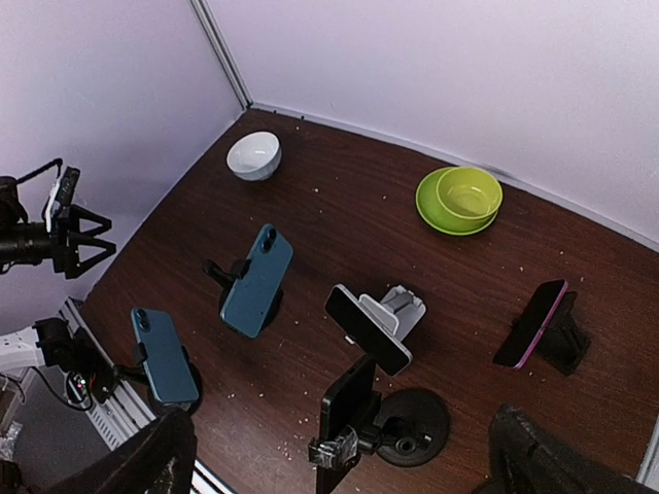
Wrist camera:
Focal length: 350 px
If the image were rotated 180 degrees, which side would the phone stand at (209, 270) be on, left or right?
Right.
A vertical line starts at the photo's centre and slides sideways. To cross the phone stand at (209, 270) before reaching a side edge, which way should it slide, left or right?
Left.
